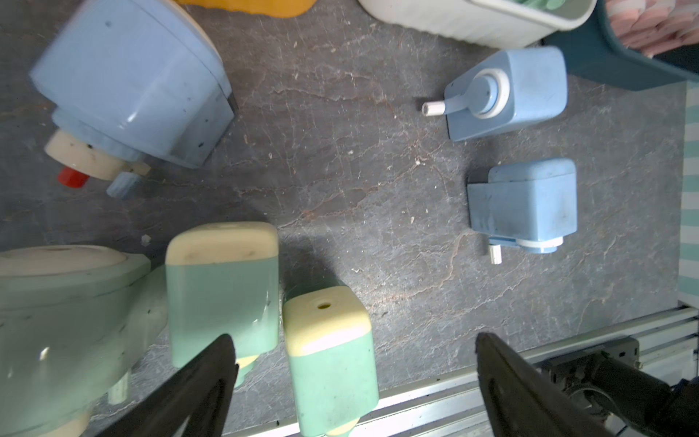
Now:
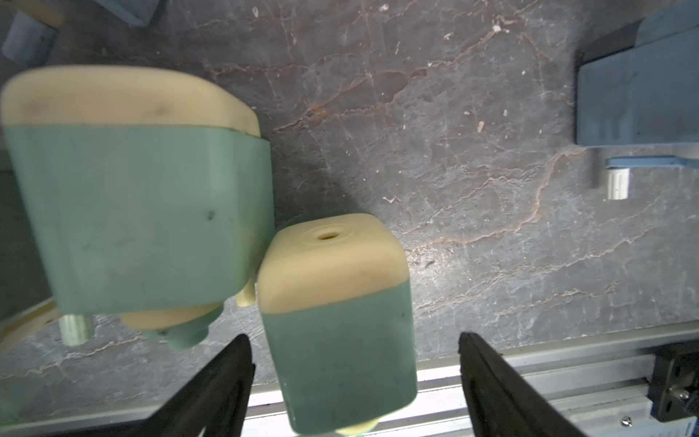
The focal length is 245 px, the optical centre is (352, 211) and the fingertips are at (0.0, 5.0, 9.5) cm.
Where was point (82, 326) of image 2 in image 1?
[125, 386]
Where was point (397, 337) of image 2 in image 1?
[366, 364]
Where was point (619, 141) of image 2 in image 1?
[489, 231]
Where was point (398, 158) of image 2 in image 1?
[361, 242]
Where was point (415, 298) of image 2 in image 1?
[376, 340]
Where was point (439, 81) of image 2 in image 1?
[385, 193]
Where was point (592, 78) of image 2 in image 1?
[473, 193]
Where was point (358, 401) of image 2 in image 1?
[344, 408]
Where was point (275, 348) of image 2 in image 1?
[296, 377]
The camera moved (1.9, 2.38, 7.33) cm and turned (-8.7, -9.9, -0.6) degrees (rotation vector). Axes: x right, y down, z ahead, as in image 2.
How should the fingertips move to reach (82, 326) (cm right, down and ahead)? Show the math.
Match in image 1: (125, 386)
Lens distortion: small
With the camera's turn undone = (125, 386) rotated by (8.7, 9.9, 0.6) degrees = (206, 317)
Disparity in x = 206 - 82 = 124 px
Pixels from centre = 206 - 352 = -146 px
Depth = (focal length × move right - pixels from centre × move ahead) / disparity = (245 × 1.9 - (-146) × 7.33) / 124 = (465.5 - (-1070.18)) / 124 = 1535.68 / 124 = 12.4 cm
Right of the camera ≈ -13.8 cm
Down from the camera ≈ 5.4 cm
From the fingertips = (right, down, depth) - fingertips = (-13.8, 5.4, 12.4) - (0.0, 5.0, 9.5) = (-13.8, 0.4, 2.9) cm
Between the fingers? no
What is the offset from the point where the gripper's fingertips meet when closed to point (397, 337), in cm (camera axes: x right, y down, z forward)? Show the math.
Match in image 1: (366, 364)
Lens distortion: small, but non-square pixels can throw off triangulation
Estimated depth ≈ 8.5 cm
Right of the camera ≈ 1.6 cm
Down from the camera ≈ 4.1 cm
From the fingertips = (right, down, depth) - fingertips = (1.6, 4.1, 8.5) - (0.0, 5.0, 9.5) = (1.6, -0.9, -1.0) cm
Between the fingers? maybe
